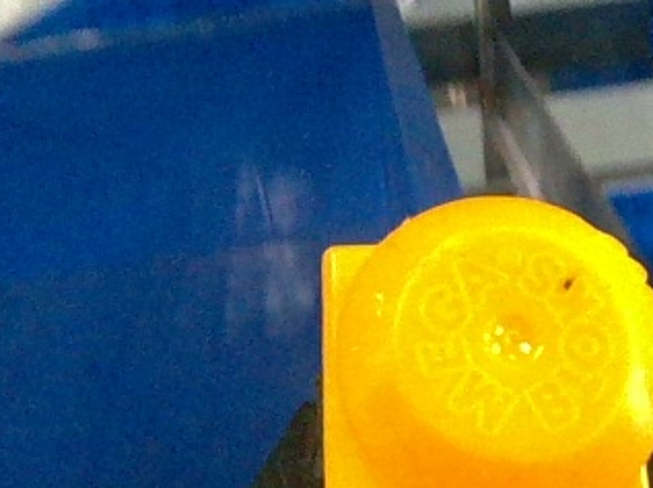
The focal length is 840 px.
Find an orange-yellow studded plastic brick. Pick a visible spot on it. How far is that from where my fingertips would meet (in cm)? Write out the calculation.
Where the fingertips would meet: pixel (459, 436), depth: about 10.0 cm
Orange-yellow studded plastic brick: pixel (499, 342), depth: about 6.8 cm
Ahead = object depth - fingertip depth = 6.8 - 10.0 = -3.2 cm
Right of the fingertips: about 0.0 cm
Down from the fingertips: about -1.5 cm
Straight-line distance = sqrt(ahead^2 + right^2 + down^2) = sqrt((-3.2)^2 + 0.0^2 + (-1.5)^2) = 3.5 cm
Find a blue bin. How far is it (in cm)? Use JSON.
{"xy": [13, 293], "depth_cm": 60.5}
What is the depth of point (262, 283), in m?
0.58
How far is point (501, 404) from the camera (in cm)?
6.6
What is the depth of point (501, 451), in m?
0.07
